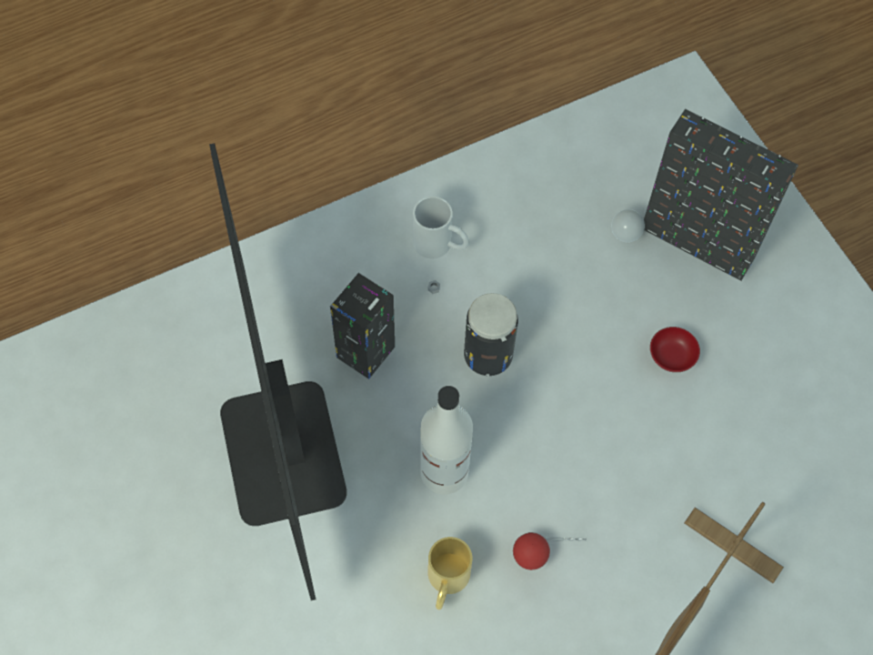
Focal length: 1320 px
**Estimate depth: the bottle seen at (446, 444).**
6.2ft

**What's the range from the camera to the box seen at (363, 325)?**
6.5ft

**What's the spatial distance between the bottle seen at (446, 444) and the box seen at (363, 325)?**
0.8ft

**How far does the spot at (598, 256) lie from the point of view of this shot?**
7.4ft

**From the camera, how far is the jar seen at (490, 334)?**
6.6ft

